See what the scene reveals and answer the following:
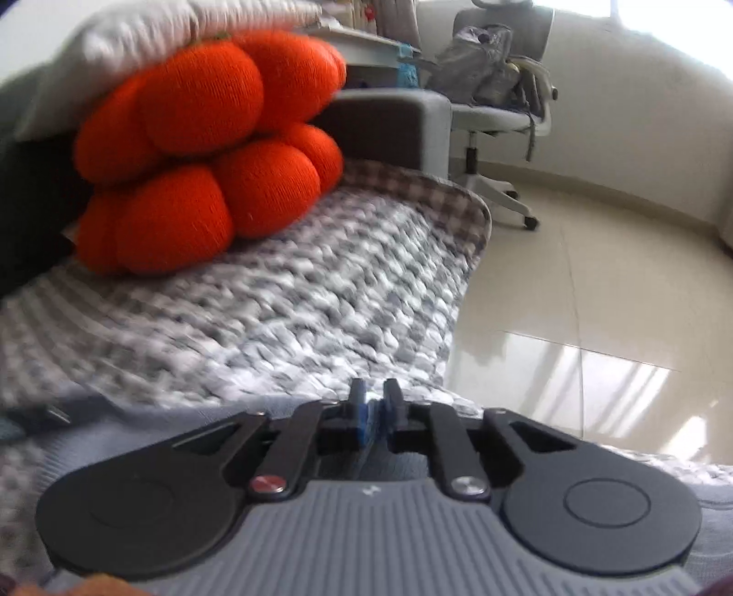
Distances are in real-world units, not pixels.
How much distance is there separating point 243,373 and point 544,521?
0.578 feet

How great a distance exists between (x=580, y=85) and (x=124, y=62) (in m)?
1.994

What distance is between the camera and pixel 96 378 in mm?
194

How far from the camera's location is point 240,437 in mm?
74

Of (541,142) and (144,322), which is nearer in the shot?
(144,322)

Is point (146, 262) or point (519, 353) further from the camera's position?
point (519, 353)

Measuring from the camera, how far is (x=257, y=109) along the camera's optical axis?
0.906ft

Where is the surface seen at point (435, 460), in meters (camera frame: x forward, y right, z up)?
(0.068, 0.015, -0.034)

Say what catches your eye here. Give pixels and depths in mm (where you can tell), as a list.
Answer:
- grey sweater [138,427]
- checkered quilt [284,312]: 259 mm

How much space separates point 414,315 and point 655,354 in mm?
835

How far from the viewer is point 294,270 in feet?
0.998

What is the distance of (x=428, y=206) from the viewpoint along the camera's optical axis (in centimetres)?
45.8

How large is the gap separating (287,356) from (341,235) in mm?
180

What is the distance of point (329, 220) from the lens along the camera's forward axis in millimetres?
387

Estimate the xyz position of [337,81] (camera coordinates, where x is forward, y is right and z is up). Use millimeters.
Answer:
(345, -36, 267)

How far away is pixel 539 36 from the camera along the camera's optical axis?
88.9 cm

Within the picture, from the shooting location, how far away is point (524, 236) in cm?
119.0

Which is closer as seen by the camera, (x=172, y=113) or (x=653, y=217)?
(x=172, y=113)
